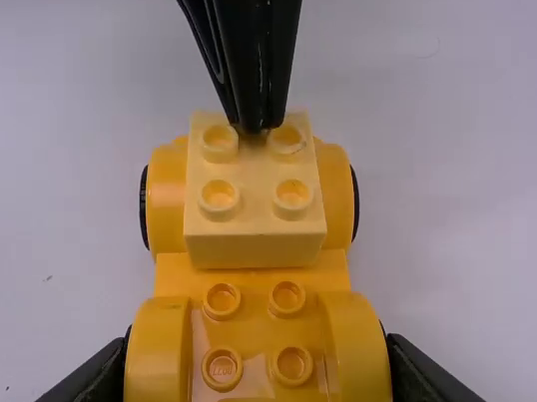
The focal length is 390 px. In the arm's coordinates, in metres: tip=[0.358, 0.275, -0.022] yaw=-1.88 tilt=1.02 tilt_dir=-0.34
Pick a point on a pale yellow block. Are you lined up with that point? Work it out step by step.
Pale yellow block: at (256, 197)
Where the gripper would land if lowered vertically: (259, 359)
Offset right in the picture ≈ -0.002 m
Offset up in the picture ≈ 0.030 m
Picture right, in the arm's axes = (cos(yaw), sin(yaw)) = (cos(-1.88), sin(-1.88)) = (-0.304, -0.953)
Picture up, in the arm's axes = (-sin(yaw), cos(yaw)) = (0.953, -0.304)
Move = offset right × picture right + offset up × picture up = -0.002 × (-0.304, -0.953) + 0.030 × (0.953, -0.304) = (0.029, -0.007) m
Target = tip + move = (0.358, 0.275) + (0.029, -0.007) = (0.387, 0.268) m
Length of the move = √(0.029² + (-0.007)²) = 0.030 m
Lined up (within 0.02 m)? 0.030 ≥ 0.02, so no
